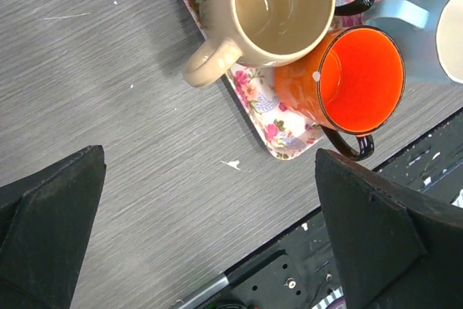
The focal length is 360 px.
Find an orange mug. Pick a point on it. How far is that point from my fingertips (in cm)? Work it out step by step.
Where the fingertips would meet: pixel (208, 154), depth ≈ 14.9 cm
Orange mug: pixel (341, 86), depth ≈ 36.8 cm
Forward = object depth - fingertip depth = 36.8 - 14.9 = 21.9 cm
Right of the fingertips ≈ 13.2 cm
Down from the fingertips ≈ -4.4 cm
Distance = sqrt(forward^2 + right^2 + down^2) = sqrt(21.9^2 + 13.2^2 + (-4.4)^2) = 25.9 cm
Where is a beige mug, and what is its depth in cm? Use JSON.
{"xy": [267, 5], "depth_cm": 32.8}
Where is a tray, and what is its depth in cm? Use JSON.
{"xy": [289, 133], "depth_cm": 37.8}
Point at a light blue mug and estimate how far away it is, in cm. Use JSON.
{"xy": [449, 26], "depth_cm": 28.0}
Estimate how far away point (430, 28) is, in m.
0.280
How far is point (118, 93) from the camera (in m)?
0.322
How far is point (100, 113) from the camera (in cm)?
32.0
